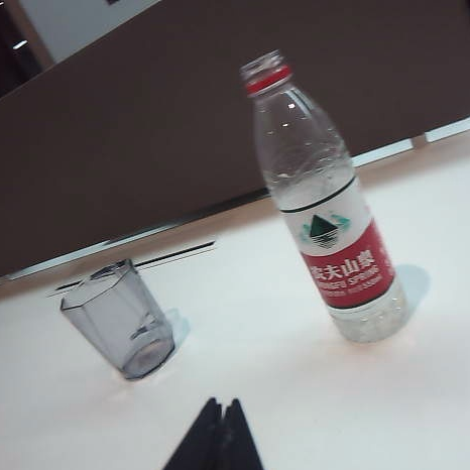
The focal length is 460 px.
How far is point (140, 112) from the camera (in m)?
0.766
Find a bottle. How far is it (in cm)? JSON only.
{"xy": [329, 206], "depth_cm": 31.3}
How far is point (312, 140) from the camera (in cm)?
30.1
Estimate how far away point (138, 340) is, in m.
0.458
